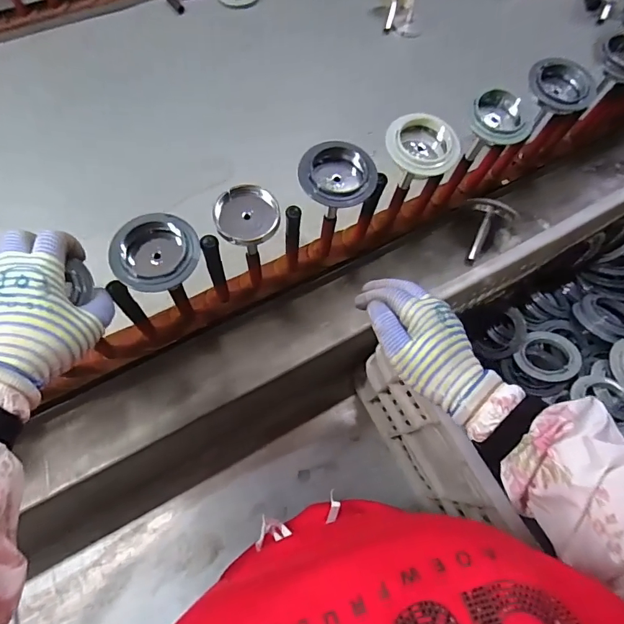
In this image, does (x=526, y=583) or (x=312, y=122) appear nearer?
(x=526, y=583)

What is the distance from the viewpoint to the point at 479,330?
2.069ft

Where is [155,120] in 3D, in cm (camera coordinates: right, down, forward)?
(-30.8, -37.6, 84.7)

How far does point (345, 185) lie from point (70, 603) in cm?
66.3

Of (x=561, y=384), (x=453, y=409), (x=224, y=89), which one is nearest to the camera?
(x=453, y=409)

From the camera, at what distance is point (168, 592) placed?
0.617 metres

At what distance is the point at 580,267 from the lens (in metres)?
0.630

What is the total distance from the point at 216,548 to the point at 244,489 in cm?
8.9

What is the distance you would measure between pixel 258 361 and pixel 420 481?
31.3 centimetres

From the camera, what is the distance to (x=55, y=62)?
2.434 feet

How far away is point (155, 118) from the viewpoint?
845 mm

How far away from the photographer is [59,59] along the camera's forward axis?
0.743 m

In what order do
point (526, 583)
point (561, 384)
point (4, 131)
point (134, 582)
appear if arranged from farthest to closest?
point (4, 131)
point (134, 582)
point (561, 384)
point (526, 583)

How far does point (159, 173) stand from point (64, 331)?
0.623m

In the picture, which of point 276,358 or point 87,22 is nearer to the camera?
point 276,358

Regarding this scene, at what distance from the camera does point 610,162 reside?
70.4cm

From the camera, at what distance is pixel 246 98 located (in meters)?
0.884

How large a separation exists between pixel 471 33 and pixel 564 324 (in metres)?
0.568

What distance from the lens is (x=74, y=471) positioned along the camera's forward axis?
1.638 feet

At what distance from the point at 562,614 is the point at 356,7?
94.5cm

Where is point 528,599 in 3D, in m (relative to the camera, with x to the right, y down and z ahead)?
(0.103, 0.136, 0.205)

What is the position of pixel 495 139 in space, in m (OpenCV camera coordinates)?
(0.209, -0.197, 0.492)

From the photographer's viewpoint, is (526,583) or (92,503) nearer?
(526,583)
